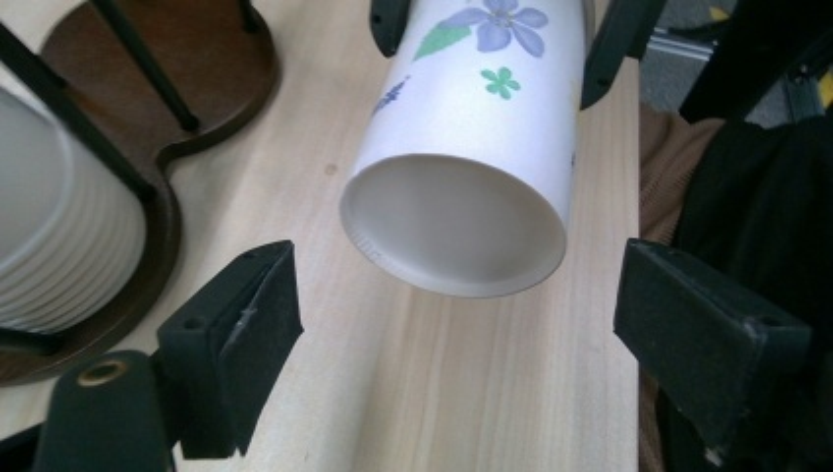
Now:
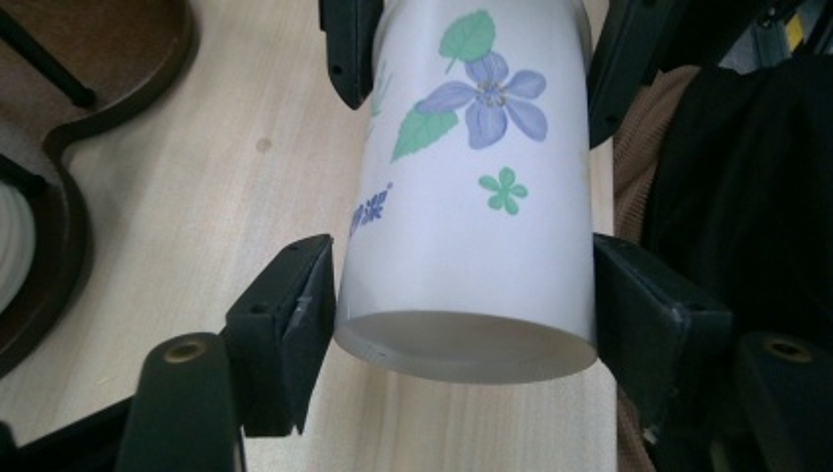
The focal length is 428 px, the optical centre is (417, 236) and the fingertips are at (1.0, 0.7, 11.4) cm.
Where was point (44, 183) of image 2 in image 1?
[154, 191]
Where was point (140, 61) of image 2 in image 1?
[235, 95]
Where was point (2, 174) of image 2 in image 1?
[128, 181]
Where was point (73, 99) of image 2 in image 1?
[182, 123]
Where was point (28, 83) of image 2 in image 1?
[147, 110]
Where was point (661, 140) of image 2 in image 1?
[686, 186]
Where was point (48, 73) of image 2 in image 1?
[167, 99]
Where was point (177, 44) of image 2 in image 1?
[265, 82]
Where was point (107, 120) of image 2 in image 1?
[204, 142]
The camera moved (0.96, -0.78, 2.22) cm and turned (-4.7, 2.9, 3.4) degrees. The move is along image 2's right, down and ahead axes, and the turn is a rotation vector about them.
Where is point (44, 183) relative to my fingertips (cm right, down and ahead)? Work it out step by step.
In image 1: (154, 191)
Lens distortion: small
With the camera's turn undone = (154, 191) rotated by (4.7, -2.9, -3.4) degrees = (117, 170)
Disparity in x = 117 - 44 = 73 px
Pixels from centre = 117 - 417 = -300 px
Depth = (focal length * move right - pixels from centre * move ahead) / disparity = (428 * 0.96 - (-300) * 2.22) / 73 = (410.88 - (-666)) / 73 = 1076.88 / 73 = 14.8 cm
Right of the camera ≈ -13.1 cm
Down from the camera ≈ -1.8 cm
From the fingertips = (right, down, depth) - fingertips = (-13.1, -1.8, 14.8) - (1.0, 0.7, 11.4) = (-14.1, -2.5, 3.4) cm
Between the fingers? no
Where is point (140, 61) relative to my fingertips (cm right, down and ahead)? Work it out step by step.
In image 1: (235, 95)
Lens distortion: small
With the camera's turn undone = (235, 95) rotated by (4.7, -2.9, -3.4) degrees = (193, 63)
Disparity in x = 193 - 140 = 53 px
Pixels from centre = 193 - 417 = -224 px
Depth = (focal length * move right - pixels from centre * move ahead) / disparity = (428 * 0.96 - (-224) * 2.22) / 53 = (410.88 - (-497.28)) / 53 = 908.16 / 53 = 17.1 cm
Right of the camera ≈ -11.2 cm
Down from the camera ≈ -7.1 cm
From the fingertips = (right, down, depth) - fingertips = (-11.2, -7.1, 17.1) - (1.0, 0.7, 11.4) = (-12.2, -7.8, 5.7) cm
Between the fingers? no
